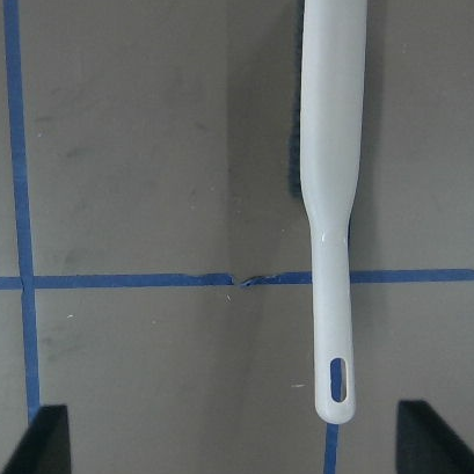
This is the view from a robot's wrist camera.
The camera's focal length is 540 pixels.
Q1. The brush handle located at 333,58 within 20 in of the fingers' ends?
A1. Yep

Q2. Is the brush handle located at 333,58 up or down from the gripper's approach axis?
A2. Up

